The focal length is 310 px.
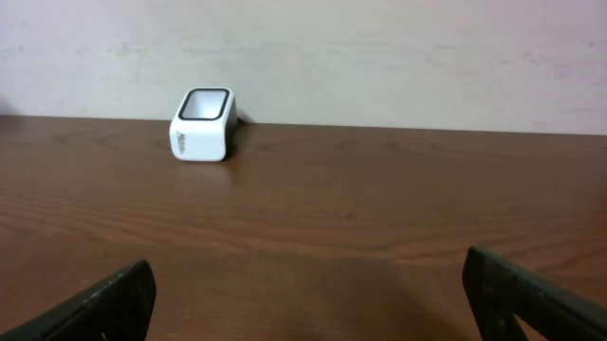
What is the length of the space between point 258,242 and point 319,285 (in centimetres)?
8.5

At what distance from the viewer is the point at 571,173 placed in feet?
1.435

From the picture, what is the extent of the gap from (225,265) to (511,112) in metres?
0.540

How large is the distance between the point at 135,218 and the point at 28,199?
16.6cm

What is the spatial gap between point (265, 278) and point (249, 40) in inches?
16.15

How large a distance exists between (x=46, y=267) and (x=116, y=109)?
1.370 ft

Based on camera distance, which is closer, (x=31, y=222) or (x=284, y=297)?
(x=284, y=297)

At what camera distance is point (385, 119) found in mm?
575

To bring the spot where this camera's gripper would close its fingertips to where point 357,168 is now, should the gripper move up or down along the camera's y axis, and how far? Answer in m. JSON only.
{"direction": "up", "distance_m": 0.037}

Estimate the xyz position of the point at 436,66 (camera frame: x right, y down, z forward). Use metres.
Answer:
(0.229, -0.173, 0.515)

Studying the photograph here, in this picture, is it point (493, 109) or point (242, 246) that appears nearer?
point (242, 246)

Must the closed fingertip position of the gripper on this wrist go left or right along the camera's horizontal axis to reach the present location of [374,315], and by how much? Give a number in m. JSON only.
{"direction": "right", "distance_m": 0.062}

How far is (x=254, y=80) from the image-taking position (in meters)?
0.566

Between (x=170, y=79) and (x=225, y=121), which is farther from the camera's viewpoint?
(x=170, y=79)

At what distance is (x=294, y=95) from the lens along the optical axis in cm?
57.2

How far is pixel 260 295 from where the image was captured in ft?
0.912

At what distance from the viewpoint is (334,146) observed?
0.521m

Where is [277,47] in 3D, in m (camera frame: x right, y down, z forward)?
(-0.040, -0.211, 0.533)

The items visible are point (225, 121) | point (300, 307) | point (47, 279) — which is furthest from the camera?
point (225, 121)

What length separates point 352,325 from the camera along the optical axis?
25.2 centimetres

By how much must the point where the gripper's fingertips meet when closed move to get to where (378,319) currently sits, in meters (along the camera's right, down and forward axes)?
(0.065, 0.091, 0.160)

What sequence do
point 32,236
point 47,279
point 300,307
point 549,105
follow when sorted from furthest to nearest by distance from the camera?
point 549,105 → point 32,236 → point 47,279 → point 300,307

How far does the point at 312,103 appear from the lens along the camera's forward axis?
57.7 centimetres

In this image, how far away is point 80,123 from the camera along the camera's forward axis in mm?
620

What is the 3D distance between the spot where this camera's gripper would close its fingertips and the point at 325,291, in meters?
0.201

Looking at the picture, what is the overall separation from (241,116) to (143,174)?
223mm

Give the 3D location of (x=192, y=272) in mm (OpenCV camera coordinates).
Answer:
(-106, 101, 300)
